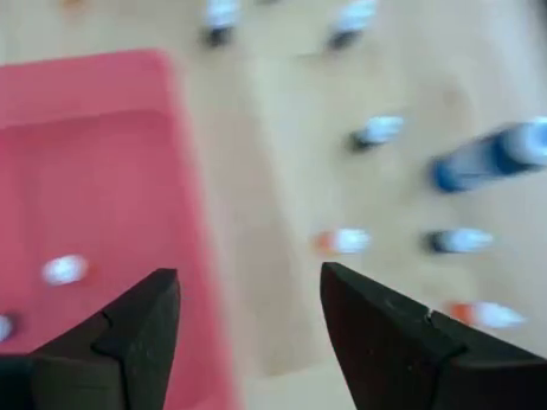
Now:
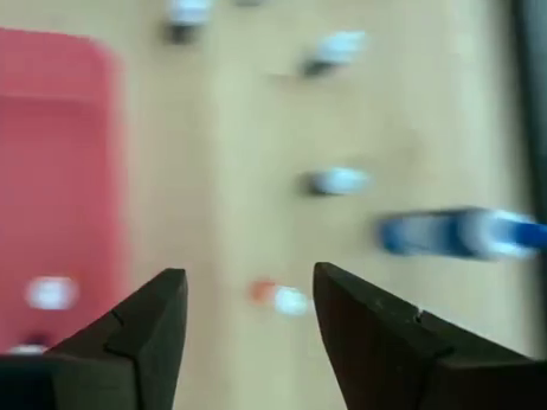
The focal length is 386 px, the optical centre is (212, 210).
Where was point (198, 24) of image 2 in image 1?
[229, 26]
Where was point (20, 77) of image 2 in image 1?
[99, 97]
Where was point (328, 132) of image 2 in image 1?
[363, 93]
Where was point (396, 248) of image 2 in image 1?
[449, 183]
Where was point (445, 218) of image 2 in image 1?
[490, 142]
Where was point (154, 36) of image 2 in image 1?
[198, 41]
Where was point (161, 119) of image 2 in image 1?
[213, 109]
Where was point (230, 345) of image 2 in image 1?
[305, 292]
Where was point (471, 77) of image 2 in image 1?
[502, 15]
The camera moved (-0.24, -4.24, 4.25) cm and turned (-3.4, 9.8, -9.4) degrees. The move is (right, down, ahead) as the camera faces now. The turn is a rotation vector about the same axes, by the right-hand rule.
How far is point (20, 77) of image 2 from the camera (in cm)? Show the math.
Match in image 1: (99, 97)
Lens distortion: small
Corrected for the turn = (99, 97) rotated by (3.4, -9.8, 9.4) degrees = (44, 39)
Parallax in y = 39 − 77 = -38 px
Pixels from centre = 39 − 210 = -171 px
Depth = (focal length × move down − pixels from centre × move ahead) / parallax = (386 × (-4.24) − (-171) × 4.25) / (-38) = (-1636.64 − (-726.75)) / (-38) = -909.89 / (-38) = 23.9 cm
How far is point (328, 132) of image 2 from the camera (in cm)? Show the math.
Match in image 1: (363, 93)
Lens distortion: small
Corrected for the turn = (363, 93) rotated by (3.4, -9.8, 9.4) degrees = (311, 95)
Parallax in y = 95 − 132 = -37 px
Pixels from centre = 95 − 210 = -115 px
Depth = (focal length × move down − pixels from centre × move ahead) / parallax = (386 × (-4.24) − (-115) × 4.25) / (-37) = (-1636.64 − (-488.75)) / (-37) = -1147.89 / (-37) = 31.0 cm
